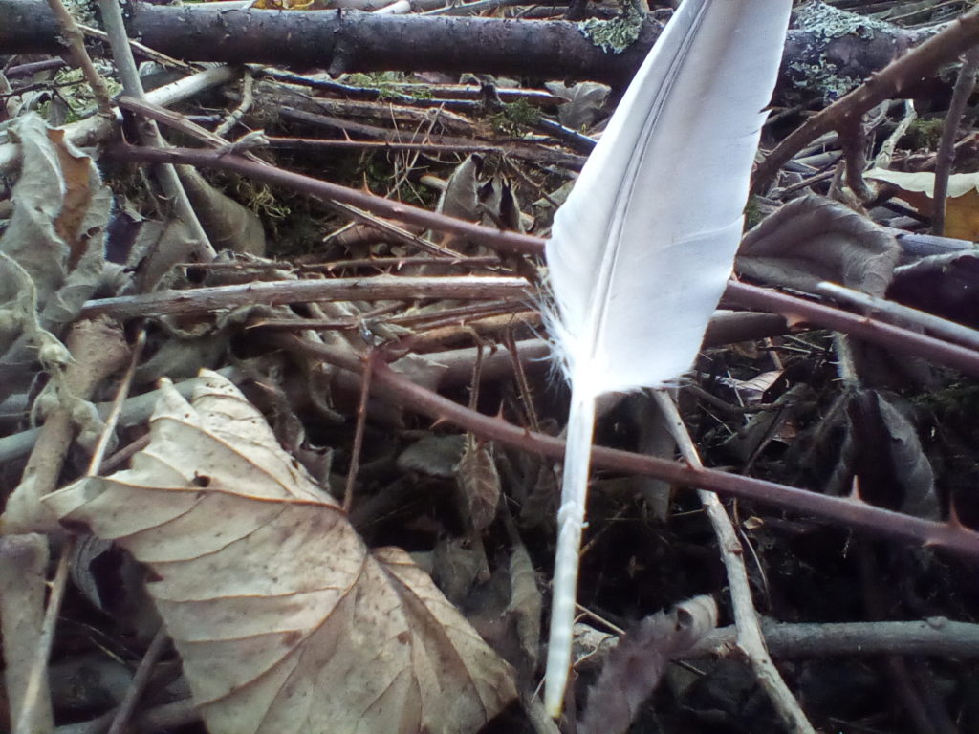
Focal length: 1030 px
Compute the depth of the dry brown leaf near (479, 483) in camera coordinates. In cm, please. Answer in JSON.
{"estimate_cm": 22.6}
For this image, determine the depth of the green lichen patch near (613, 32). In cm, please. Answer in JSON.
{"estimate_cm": 37.5}
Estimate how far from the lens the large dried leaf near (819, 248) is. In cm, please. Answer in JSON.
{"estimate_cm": 26.0}
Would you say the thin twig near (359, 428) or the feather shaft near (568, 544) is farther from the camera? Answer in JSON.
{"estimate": "thin twig"}
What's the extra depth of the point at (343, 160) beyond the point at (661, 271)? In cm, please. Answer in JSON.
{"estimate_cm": 10.5}
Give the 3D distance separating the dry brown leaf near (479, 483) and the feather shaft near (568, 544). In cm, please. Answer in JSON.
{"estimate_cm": 4.9}
